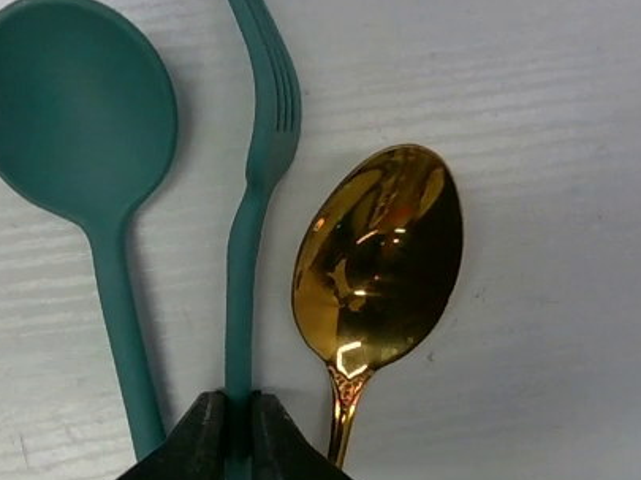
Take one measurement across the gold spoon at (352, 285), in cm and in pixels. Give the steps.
Real span ≈ 3.3 cm
Edge pixels: (298, 250), (426, 335)
Span in pixels = √((426 - 298)² + (335 - 250)²) = 154 px
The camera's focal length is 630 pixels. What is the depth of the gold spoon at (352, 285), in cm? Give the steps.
Distance = focal length × real span / span in pixels = 630 × 3.3 / 154 = 13.5 cm
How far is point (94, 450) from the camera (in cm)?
15.3
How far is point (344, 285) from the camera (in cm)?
12.8
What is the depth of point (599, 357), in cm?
14.5
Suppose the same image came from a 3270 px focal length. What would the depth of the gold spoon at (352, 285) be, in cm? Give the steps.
Distance = focal length × real span / span in pixels = 3270 × 3.3 / 154 = 70.1 cm
